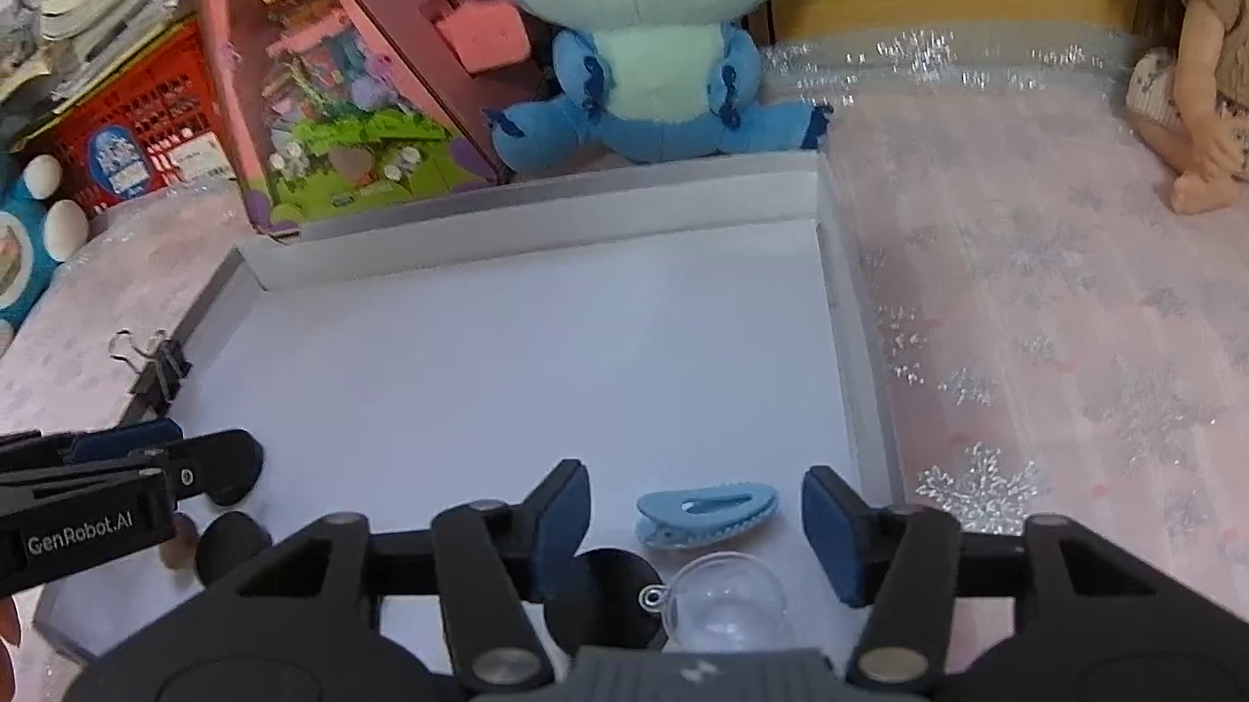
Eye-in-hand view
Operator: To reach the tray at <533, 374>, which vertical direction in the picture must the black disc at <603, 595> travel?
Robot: up
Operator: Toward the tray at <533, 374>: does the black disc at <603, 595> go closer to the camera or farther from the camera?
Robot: farther
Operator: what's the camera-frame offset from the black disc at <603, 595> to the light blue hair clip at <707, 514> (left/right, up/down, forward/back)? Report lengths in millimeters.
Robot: 27 mm to the right, 19 mm up, 13 mm forward
